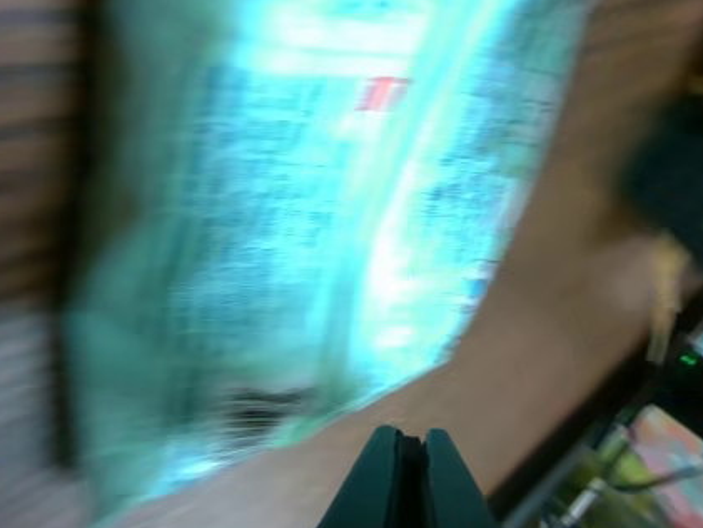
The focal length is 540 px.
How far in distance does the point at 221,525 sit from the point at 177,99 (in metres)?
0.115

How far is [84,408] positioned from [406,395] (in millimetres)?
106

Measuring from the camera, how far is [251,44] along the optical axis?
2.58 inches

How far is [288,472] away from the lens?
0.148 metres

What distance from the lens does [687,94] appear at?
0.576 feet

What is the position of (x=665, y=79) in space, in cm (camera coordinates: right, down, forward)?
(9.8, -5.8, 15.9)

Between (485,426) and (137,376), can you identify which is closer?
(137,376)

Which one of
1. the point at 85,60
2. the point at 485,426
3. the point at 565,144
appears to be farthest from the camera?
the point at 485,426

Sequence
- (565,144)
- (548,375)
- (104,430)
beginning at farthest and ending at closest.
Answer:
(548,375), (565,144), (104,430)

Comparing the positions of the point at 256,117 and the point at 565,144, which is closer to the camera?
the point at 256,117

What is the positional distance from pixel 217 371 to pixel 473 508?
42 millimetres

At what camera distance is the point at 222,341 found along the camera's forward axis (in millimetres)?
81

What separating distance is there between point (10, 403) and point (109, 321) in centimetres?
2.2

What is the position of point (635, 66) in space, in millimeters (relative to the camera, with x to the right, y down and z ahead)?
(79, -55, 142)

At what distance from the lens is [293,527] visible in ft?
0.563

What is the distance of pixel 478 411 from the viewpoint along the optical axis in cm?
23.3

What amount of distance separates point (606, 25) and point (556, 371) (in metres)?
0.203

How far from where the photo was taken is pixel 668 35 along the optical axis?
0.473ft

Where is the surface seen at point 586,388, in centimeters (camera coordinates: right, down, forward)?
(16.5, 8.7, 36.4)

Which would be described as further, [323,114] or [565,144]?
[565,144]

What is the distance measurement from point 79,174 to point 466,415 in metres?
0.191

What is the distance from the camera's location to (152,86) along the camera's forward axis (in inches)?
2.55

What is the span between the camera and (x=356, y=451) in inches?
6.72
